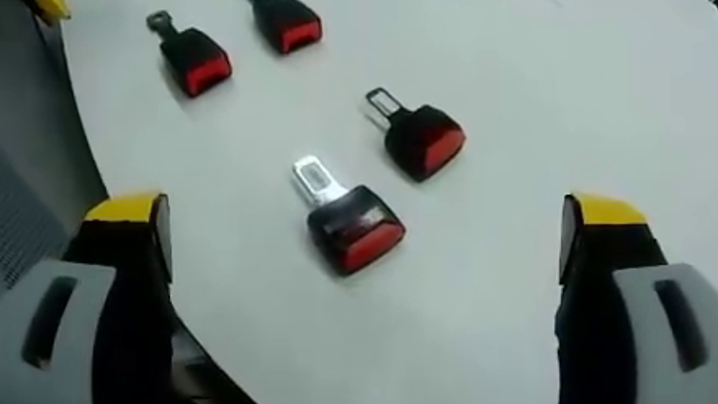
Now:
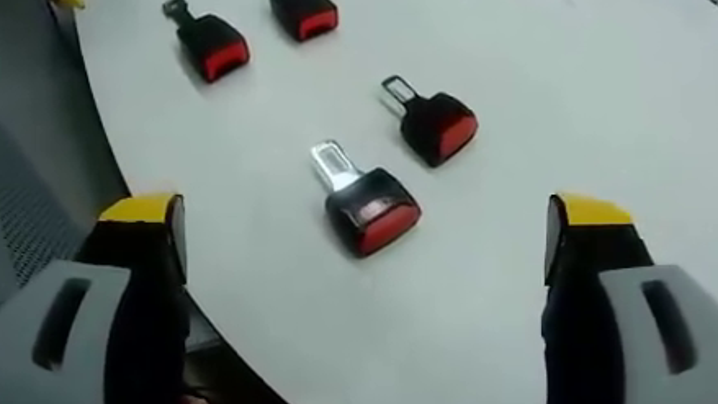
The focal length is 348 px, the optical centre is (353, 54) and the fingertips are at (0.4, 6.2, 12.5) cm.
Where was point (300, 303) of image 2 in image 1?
[284, 321]
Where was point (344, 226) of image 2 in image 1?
[327, 244]
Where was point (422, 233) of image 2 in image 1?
[408, 250]
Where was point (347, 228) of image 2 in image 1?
[330, 246]
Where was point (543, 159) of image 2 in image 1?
[534, 168]
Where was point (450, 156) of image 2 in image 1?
[436, 170]
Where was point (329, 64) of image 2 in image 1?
[313, 77]
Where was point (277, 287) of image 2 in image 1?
[261, 305]
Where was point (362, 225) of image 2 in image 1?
[345, 244]
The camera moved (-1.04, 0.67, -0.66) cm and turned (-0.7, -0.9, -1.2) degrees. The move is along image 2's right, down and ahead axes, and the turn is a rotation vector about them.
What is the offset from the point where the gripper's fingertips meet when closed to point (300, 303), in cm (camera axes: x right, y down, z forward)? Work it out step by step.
In image 1: (284, 321)
Lens distortion: too large to triangulate
Depth by eye ≈ 17.5 cm
Right of the camera ≈ -3.3 cm
Down from the camera ≈ 15.6 cm
From the fingertips = (right, down, depth) − fingertips = (-3.3, 15.6, 17.5) − (0.4, 6.2, 12.5) = (-3.7, 9.4, 5.0) cm
Between the fingers? no
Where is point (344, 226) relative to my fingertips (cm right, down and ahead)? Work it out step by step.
In image 1: (327, 244)
Lens distortion: too large to triangulate
Depth by eye ≈ 20.6 cm
Right of the camera ≈ -0.6 cm
Down from the camera ≈ 11.1 cm
From the fingertips = (right, down, depth) − fingertips = (-0.6, 11.1, 20.6) − (0.4, 6.2, 12.5) = (-1.0, 4.9, 8.1) cm
Between the fingers? no
